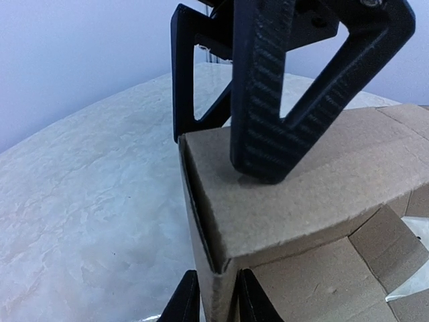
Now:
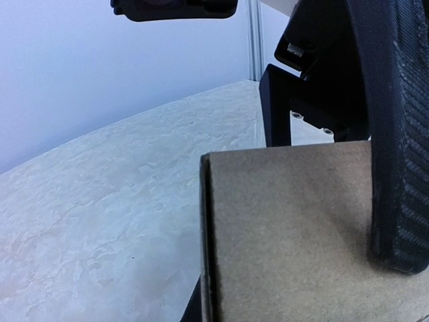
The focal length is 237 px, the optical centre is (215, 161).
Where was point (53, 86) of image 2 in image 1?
[33, 75]
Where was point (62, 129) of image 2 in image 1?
[41, 115]
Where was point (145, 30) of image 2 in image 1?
[113, 21]
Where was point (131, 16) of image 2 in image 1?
moved
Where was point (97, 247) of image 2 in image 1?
[97, 196]
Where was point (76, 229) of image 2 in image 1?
[75, 187]
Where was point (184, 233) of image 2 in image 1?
[167, 175]
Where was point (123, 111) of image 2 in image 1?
[94, 95]
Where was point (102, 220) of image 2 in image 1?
[97, 176]
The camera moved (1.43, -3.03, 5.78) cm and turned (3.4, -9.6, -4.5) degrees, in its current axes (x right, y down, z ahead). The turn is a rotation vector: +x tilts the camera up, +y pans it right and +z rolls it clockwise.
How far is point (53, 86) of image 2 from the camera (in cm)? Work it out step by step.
Same point in image 1: (33, 75)
Lens distortion: too large to triangulate
Depth: about 32.9 cm
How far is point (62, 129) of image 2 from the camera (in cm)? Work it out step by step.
Same point in image 1: (41, 115)
Lens distortion: too large to triangulate
Depth: about 36.6 cm
